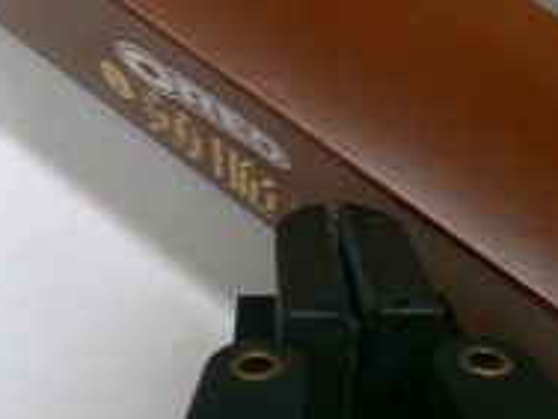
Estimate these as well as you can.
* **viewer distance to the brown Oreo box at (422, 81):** 11.0 centimeters.
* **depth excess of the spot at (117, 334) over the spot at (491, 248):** 4.9 centimeters.
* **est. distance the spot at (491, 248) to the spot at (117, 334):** 8.8 centimeters.
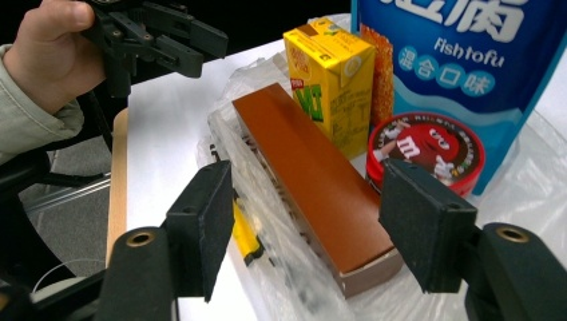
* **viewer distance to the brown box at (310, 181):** 19.4 centimeters.
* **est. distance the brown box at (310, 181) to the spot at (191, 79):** 29.1 centimeters.
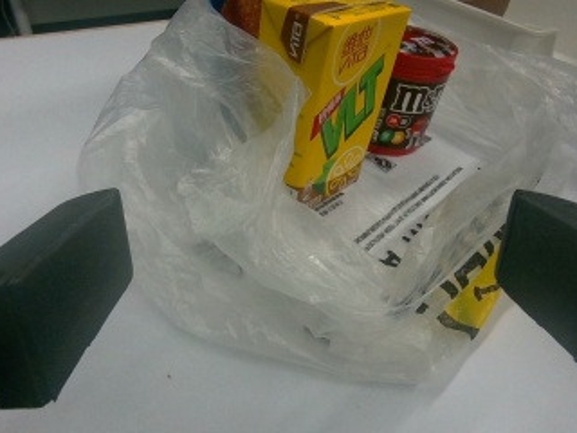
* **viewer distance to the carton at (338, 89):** 18.3 centimeters.
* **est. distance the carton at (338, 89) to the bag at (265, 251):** 9.1 centimeters.
